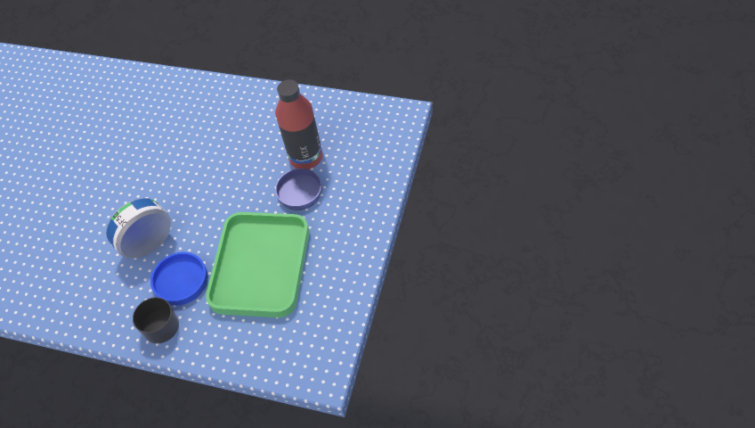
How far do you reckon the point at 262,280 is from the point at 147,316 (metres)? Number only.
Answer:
0.16
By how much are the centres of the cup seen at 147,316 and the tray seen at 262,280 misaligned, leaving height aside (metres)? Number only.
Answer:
0.16
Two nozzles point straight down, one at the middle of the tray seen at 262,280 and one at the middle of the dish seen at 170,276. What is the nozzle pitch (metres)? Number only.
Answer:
0.11
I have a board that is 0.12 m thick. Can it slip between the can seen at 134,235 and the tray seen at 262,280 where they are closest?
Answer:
No.
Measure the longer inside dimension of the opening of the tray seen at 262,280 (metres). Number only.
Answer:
0.15
